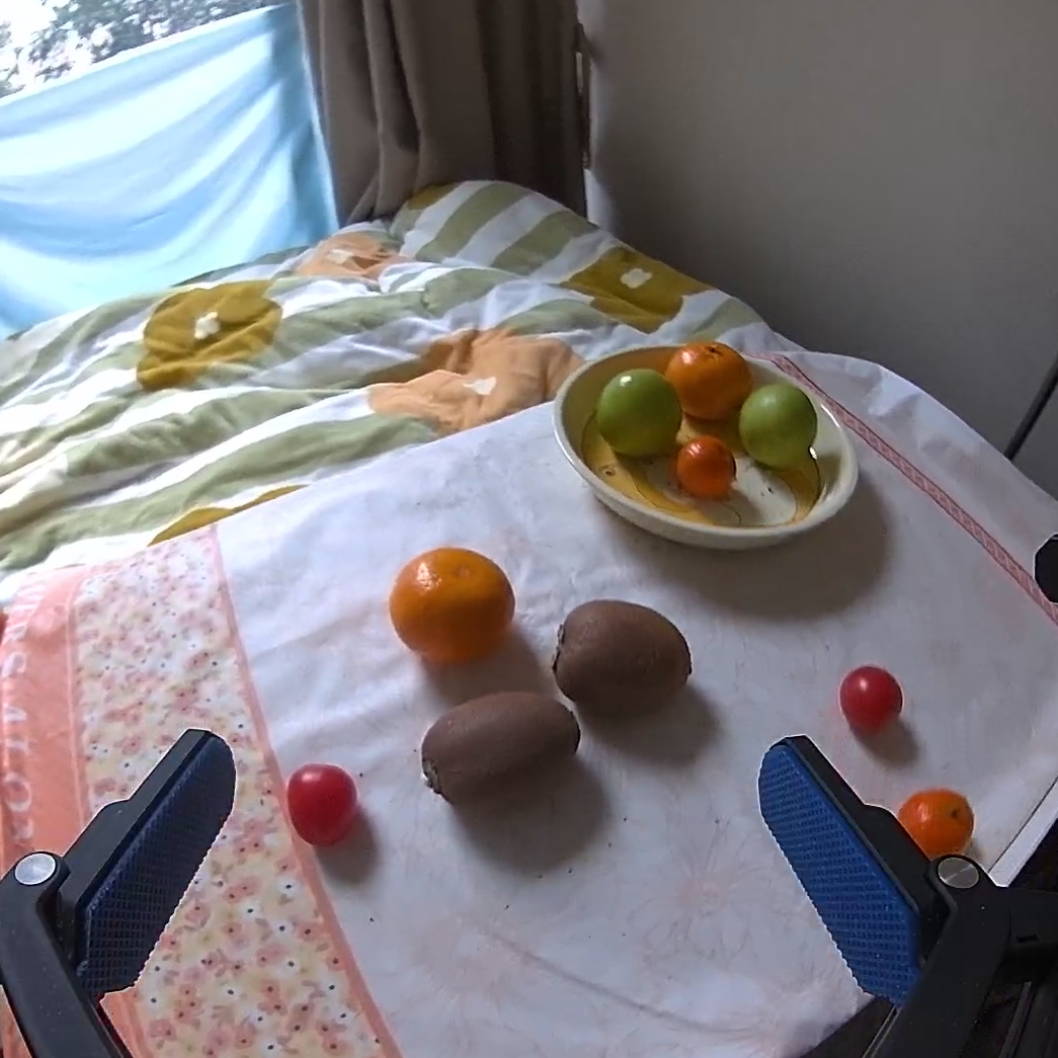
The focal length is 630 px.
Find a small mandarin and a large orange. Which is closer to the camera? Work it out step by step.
Small mandarin: pixel (936, 822), depth ≈ 19.7 cm
Large orange: pixel (453, 604), depth ≈ 27.2 cm
Compare the depths: 19.7 < 27.2
Closer: small mandarin
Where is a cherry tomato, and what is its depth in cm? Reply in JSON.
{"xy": [321, 804], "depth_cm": 23.1}
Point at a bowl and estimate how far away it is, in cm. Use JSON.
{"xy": [837, 503], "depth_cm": 31.4}
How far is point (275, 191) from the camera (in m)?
1.211
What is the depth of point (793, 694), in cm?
27.7
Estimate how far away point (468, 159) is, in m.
1.114
